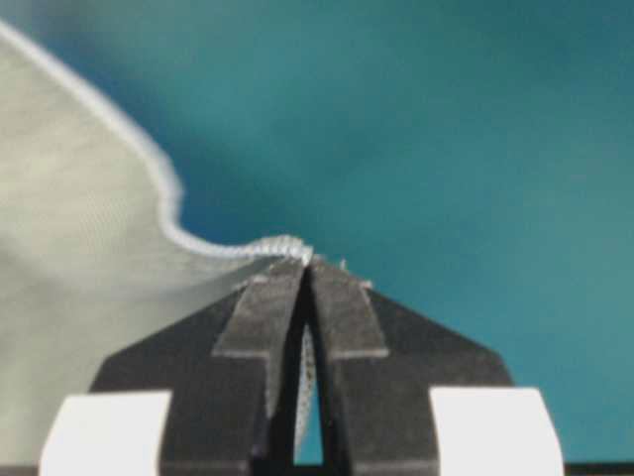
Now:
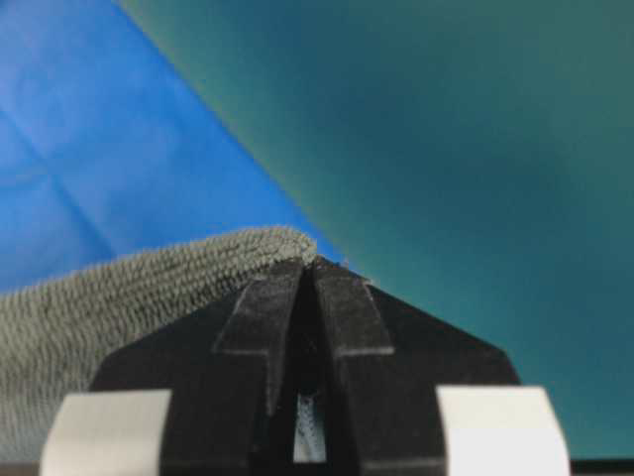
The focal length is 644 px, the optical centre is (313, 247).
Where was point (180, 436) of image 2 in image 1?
on the gripper
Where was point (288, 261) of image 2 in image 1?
moved
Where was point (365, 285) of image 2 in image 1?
on the gripper
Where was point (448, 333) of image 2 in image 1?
on the gripper
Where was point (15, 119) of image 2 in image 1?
out of view
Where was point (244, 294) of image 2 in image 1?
on the gripper
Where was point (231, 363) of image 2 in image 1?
on the gripper
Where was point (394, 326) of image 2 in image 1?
on the gripper
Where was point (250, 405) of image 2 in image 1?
on the gripper
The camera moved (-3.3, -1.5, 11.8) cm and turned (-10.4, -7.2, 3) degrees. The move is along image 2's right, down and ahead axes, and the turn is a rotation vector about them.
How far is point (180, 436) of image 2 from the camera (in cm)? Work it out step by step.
Match in image 1: it moves with the camera, so can't triangulate
Estimated depth: about 7.7 cm
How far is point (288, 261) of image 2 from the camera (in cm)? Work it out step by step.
Match in image 1: it moved, so can't triangulate
Estimated depth: about 14.9 cm
